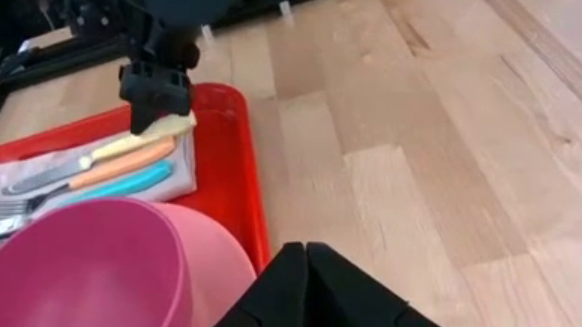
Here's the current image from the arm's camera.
what's the real distance the surface at x=374, y=69 to the surface at x=108, y=135 Measured in 3D, the distance from the surface at x=374, y=69 to the surface at x=108, y=135 is 29 cm.
Can you tell how far the surface at x=39, y=117 is from the camera? Along the camera's viewing axis, the surface at x=39, y=117 is 60 cm out.
The surface at x=119, y=201 is less than 18 cm from camera, true? Return a boolean. False
